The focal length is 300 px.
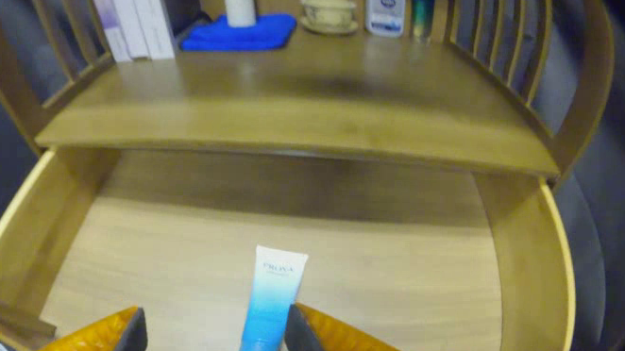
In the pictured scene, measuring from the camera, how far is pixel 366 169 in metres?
0.378

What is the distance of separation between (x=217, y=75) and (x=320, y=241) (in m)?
0.228

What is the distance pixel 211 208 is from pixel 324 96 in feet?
0.591

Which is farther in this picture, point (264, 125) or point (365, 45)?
point (365, 45)

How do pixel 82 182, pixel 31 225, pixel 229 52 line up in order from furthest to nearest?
pixel 229 52, pixel 82 182, pixel 31 225

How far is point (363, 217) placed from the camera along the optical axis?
1.073ft

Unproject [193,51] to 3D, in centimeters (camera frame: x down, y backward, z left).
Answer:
(-19.9, -36.1, 15.0)

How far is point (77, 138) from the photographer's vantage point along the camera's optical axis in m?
0.215

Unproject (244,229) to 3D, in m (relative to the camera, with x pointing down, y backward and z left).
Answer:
(0.064, -0.302, 0.069)

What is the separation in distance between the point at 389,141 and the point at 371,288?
15.4 centimetres

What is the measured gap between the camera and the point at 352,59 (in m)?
0.351

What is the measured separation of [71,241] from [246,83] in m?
0.284

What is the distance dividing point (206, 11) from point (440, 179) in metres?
0.469

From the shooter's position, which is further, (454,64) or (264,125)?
(454,64)

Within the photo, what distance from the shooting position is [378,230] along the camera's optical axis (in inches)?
12.44

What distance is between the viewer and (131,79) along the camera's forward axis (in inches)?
11.78

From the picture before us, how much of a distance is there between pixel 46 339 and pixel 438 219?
17.24 inches

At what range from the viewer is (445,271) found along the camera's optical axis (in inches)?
11.28

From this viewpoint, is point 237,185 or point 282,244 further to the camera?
point 237,185

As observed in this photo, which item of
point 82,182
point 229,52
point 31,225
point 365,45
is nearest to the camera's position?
point 31,225

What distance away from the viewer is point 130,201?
312 mm

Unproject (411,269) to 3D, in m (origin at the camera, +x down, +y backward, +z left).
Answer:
(0.104, -0.286, -0.107)

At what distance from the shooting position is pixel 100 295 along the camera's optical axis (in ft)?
0.730
